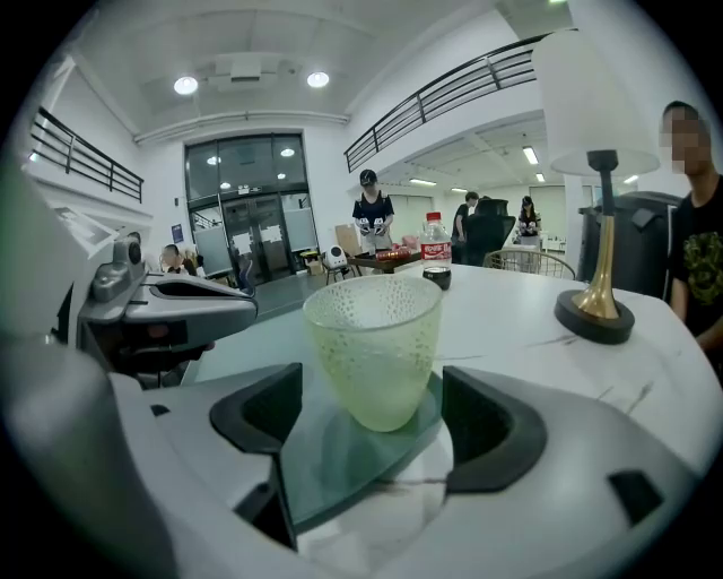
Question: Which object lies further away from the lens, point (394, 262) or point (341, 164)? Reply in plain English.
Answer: Point (341, 164), by depth.

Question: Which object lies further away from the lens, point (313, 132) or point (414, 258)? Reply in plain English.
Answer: Point (313, 132), by depth.

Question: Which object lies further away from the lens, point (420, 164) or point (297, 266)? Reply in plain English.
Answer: Point (297, 266), by depth.

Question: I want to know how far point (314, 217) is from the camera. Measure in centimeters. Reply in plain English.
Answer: That's 485 cm.

